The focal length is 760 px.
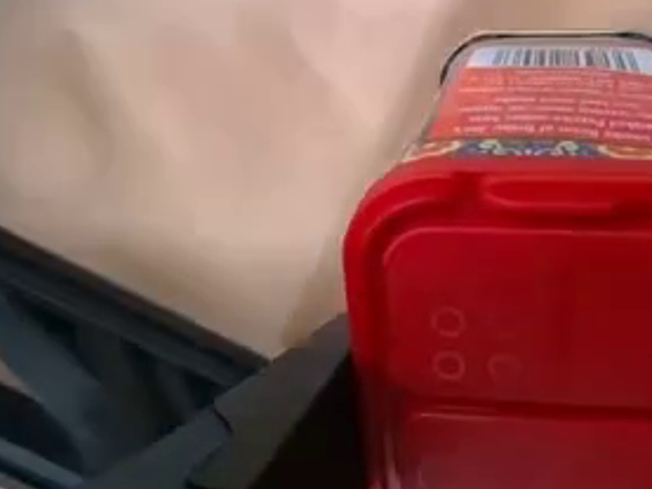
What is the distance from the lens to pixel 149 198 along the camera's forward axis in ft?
0.77

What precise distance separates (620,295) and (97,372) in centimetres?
17.5

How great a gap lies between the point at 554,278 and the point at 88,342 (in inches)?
7.12

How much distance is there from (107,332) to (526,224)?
0.585 ft

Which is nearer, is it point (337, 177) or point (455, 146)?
point (455, 146)

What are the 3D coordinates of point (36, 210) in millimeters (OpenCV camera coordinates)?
(-84, -11, 246)

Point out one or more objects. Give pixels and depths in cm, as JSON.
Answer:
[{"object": "bright red spice box", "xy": [566, 349], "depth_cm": 7.8}]

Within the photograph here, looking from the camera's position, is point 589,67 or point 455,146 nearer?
point 455,146

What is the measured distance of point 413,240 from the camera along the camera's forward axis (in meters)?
0.08

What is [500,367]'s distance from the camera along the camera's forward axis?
0.08m

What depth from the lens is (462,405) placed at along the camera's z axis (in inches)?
3.29

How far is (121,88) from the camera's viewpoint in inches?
8.79

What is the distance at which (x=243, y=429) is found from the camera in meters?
0.07

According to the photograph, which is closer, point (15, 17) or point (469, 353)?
point (469, 353)

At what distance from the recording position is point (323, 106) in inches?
8.31

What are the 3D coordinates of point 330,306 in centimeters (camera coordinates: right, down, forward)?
(0.2, 1.9, 23.5)

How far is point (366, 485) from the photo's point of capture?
9.7cm
